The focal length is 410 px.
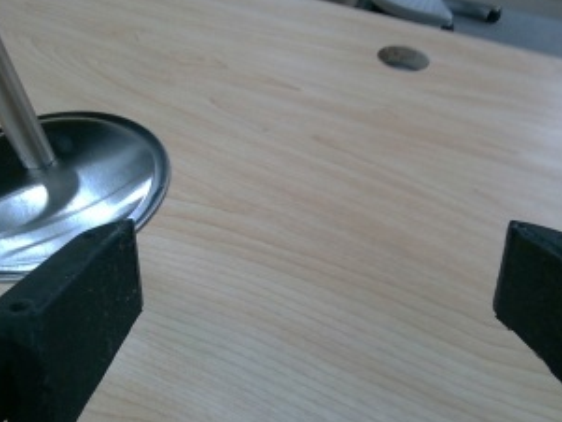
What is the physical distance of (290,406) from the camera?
0.576 feet

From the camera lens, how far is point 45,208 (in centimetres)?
23.7

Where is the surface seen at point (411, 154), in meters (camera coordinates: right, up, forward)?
(0.094, 0.041, 0.292)

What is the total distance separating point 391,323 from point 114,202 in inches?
6.78

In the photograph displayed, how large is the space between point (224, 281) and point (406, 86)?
243 millimetres

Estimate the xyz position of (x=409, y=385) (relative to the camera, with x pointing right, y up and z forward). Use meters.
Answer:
(0.059, -0.079, 0.184)

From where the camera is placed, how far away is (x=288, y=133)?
0.30 metres

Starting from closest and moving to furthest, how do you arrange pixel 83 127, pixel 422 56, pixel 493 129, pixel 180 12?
pixel 83 127
pixel 493 129
pixel 422 56
pixel 180 12

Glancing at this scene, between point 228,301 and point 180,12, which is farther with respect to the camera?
point 180,12

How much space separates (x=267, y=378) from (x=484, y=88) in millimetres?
314

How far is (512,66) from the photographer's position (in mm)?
387

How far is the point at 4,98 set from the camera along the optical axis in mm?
208

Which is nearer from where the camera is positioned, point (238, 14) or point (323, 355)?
point (323, 355)

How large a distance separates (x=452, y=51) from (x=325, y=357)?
343 millimetres

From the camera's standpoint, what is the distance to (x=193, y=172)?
269 mm

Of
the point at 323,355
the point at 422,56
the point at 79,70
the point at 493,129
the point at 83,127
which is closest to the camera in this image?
the point at 323,355

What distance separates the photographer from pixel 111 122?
11.51 inches

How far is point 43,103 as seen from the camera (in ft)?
1.02

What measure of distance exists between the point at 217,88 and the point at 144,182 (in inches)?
4.72

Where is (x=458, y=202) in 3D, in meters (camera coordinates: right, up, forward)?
(0.115, 0.005, 0.263)

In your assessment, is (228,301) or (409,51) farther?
(409,51)

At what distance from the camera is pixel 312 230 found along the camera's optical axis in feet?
0.79

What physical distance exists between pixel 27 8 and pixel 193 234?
0.36 meters
